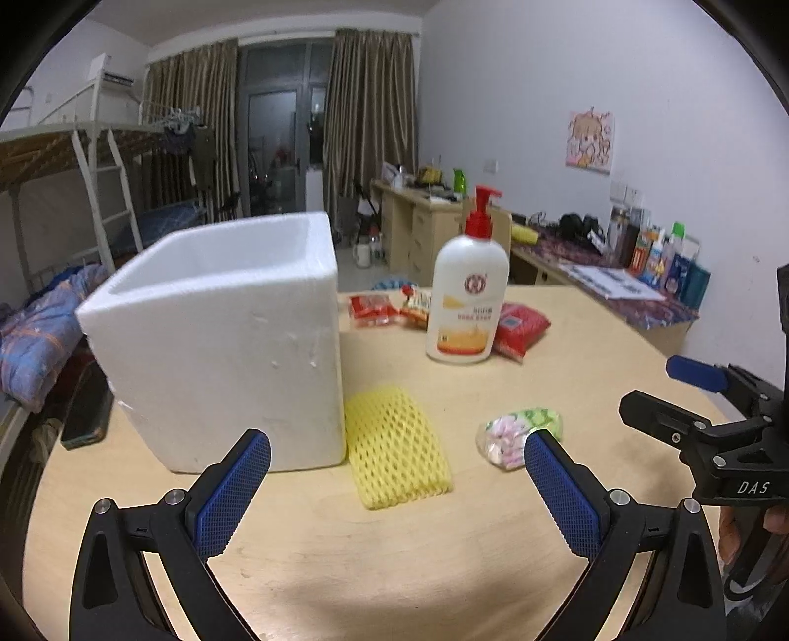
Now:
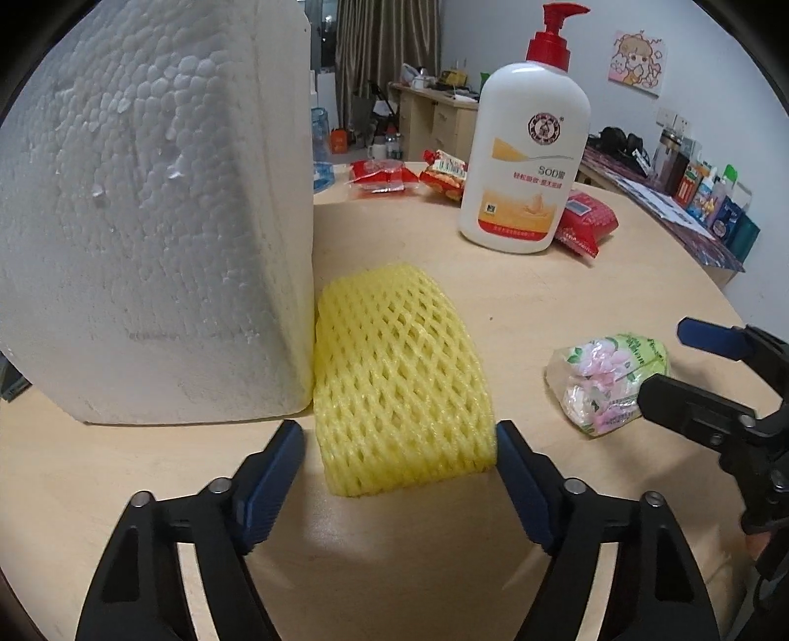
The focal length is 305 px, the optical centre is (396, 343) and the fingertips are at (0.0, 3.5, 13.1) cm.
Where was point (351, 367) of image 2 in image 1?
[370, 443]
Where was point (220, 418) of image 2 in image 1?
[294, 468]
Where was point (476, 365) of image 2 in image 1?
[435, 438]
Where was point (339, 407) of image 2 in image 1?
[366, 462]
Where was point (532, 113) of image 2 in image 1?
[466, 275]
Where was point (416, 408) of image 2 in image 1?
[404, 460]
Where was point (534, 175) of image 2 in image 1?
[471, 314]
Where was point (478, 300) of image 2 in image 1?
[438, 400]
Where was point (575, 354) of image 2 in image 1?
[489, 425]
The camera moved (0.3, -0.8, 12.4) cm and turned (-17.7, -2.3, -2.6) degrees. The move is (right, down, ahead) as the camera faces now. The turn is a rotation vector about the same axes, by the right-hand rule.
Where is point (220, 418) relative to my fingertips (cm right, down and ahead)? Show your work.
Match in image 1: (294, 468)
Lens distortion: too large to triangulate
Depth: about 11.7 cm
Right of the camera: about -7.9 cm
Down from the camera: about 3.4 cm
Offset = (right, down, depth) - fingertips = (-7.9, 3.4, 11.7) - (0.0, 3.5, 13.1) = (-7.9, -0.1, -1.4) cm
Is that point where the fingertips would close? no
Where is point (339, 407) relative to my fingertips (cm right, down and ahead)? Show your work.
Match in image 1: (366, 462)
Lens distortion: too large to triangulate
Depth: about 11.2 cm
Right of the camera = (x - centre x) * depth / focal length = (339 - 396) * 11.2 / 305 = -2.1 cm
Down from the camera = (y - centre y) * depth / focal length = (407 - 343) * 11.2 / 305 = 2.4 cm
Offset = (right, down, depth) - fingertips = (-2.1, 2.4, 11.2) - (0.0, 3.5, 13.1) = (-2.1, -1.1, -1.9) cm
Is that point where the fingertips would close? maybe
